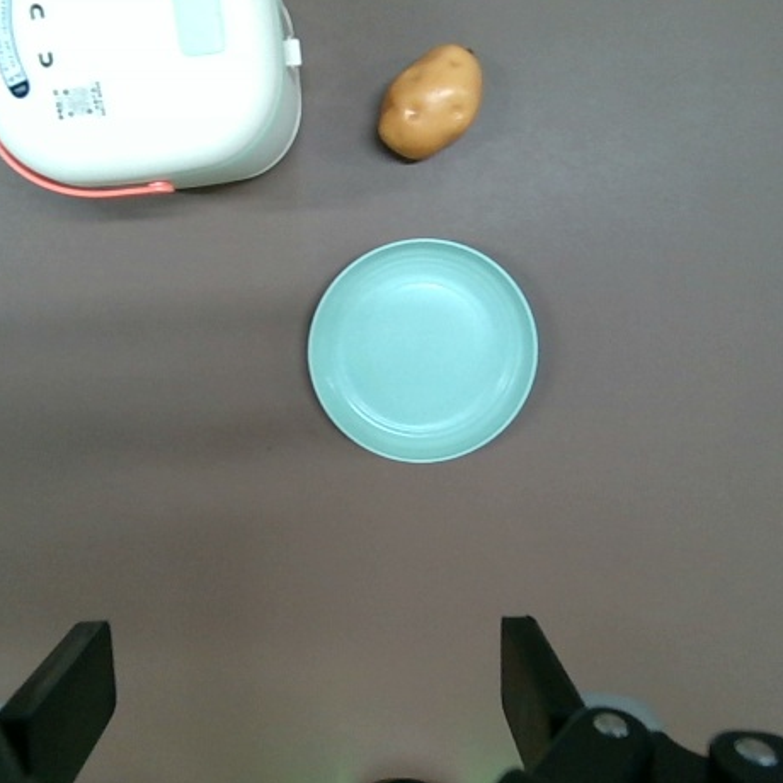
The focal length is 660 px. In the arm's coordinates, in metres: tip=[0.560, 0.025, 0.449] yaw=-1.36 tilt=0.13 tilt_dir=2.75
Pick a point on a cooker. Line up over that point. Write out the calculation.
Cooker: pixel (128, 79)
Where the gripper would land: (382, 328)
Gap right in the picture ≈ -0.140 m
Gap up in the picture ≈ 0.177 m
Picture right, in the arm's axes = (cos(yaw), sin(yaw)) = (cos(-1.36), sin(-1.36)) = (0.209, -0.978)
Picture up, in the arm's axes = (-sin(yaw), cos(yaw)) = (0.978, 0.209)
Move = gap right × picture right + gap up × picture up = -0.140 × (0.209, -0.978) + 0.177 × (0.978, 0.209) = (0.144, 0.174) m
Target = tip + move = (0.560, 0.025) + (0.144, 0.174) = (0.704, 0.199) m
Distance to move = √(0.144² + 0.174²) = 0.226 m
Lined up already (within 0.02 m)? 0.226 ≥ 0.02, so no
